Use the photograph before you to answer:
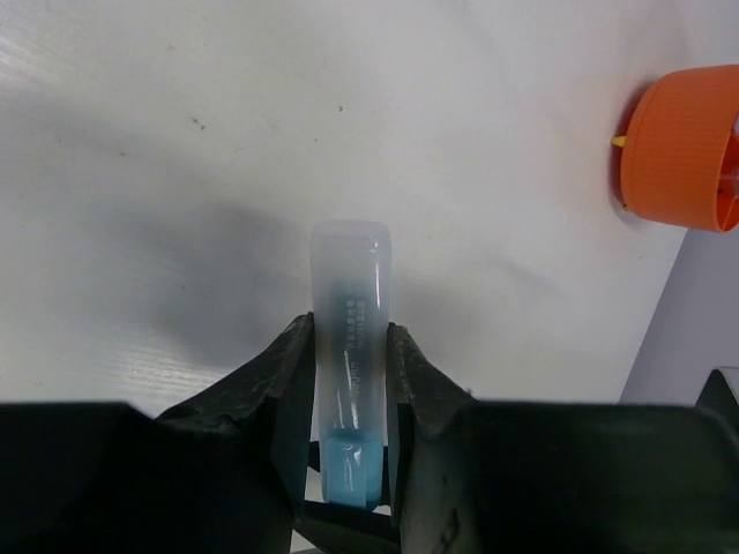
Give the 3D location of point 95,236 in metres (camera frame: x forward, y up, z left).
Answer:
(0.185, 0.019, 0.113)

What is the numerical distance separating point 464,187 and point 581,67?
0.530 ft

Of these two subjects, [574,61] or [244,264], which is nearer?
[244,264]

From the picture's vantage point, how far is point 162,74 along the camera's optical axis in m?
0.184

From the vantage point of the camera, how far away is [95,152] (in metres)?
0.177

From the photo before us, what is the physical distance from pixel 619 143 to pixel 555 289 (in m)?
0.151

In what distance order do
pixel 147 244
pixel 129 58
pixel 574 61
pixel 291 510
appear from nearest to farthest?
pixel 291 510 < pixel 129 58 < pixel 147 244 < pixel 574 61

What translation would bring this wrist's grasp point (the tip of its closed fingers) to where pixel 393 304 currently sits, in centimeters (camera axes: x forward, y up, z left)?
(15.5, 0.1, -2.2)

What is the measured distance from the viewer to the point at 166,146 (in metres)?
0.192

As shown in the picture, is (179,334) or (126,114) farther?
(179,334)

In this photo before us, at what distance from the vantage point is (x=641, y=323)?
2.047 feet

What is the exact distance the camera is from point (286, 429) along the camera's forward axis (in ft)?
0.306

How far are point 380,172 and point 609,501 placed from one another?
0.827 ft

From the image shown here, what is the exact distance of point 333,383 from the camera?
0.148m

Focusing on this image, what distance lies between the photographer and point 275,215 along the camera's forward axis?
0.233 m

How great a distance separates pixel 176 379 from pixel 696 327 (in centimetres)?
70.4

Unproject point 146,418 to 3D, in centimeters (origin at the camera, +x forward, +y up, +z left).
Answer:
(4.1, -1.2, 2.0)

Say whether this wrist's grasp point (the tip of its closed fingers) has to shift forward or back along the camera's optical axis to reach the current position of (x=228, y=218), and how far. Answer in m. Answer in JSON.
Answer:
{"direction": "forward", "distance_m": 0.068}

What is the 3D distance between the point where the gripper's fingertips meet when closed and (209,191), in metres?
0.108

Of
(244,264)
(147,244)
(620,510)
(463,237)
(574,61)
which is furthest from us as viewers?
(574,61)

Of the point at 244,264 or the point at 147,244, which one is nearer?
the point at 147,244

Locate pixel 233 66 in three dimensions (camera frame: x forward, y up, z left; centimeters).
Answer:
(20.1, 9.6, 6.0)

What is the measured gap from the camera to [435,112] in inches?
11.12

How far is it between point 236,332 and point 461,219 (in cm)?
17.6

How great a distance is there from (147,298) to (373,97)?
158 mm

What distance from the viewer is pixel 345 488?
0.163m

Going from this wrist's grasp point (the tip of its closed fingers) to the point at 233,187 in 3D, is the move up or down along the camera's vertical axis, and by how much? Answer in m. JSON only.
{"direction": "up", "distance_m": 0.061}
